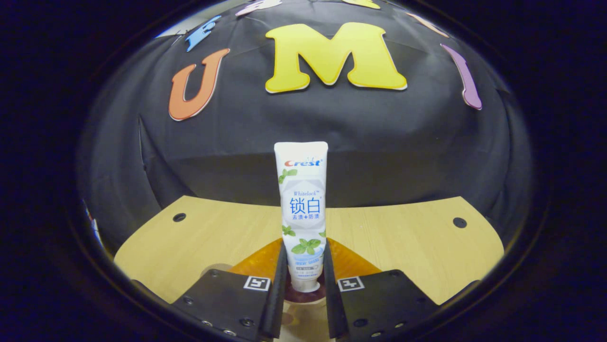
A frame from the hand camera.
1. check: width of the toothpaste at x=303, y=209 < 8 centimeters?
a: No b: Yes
b: Yes
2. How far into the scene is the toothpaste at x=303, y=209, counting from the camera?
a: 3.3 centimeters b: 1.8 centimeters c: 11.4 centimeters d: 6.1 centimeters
c: 11.4 centimeters
